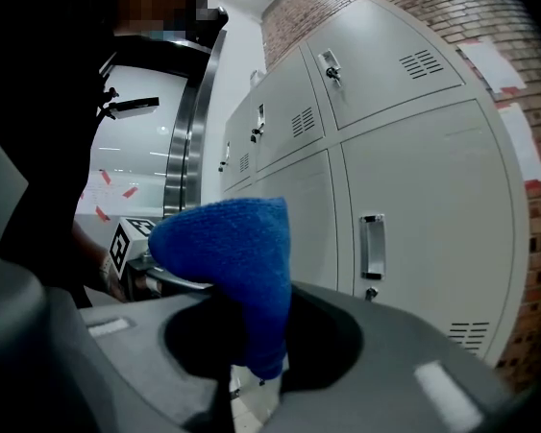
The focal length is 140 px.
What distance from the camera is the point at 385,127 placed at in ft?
0.61

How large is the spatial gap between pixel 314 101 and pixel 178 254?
0.41 m

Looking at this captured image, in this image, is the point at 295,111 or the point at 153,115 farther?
the point at 153,115

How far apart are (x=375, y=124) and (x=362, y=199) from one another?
5.47 inches

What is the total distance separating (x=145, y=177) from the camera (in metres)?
0.68

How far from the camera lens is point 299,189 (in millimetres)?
334

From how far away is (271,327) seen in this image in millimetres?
73

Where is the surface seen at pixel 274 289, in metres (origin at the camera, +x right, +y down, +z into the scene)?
(0.002, 0.035, 0.065)

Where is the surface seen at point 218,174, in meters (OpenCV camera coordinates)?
(-0.281, -0.228, 0.738)

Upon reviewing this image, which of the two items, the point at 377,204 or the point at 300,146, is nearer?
the point at 377,204

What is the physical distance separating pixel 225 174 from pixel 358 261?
67.3 cm

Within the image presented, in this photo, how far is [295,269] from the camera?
337 mm

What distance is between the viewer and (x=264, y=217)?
2.47 inches

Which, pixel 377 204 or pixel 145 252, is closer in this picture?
pixel 145 252

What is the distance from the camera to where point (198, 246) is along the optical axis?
6.0 cm

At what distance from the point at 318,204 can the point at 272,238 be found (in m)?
0.25

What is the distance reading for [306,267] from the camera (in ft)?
1.03

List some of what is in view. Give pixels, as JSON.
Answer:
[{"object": "brick wall", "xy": [496, 22]}]
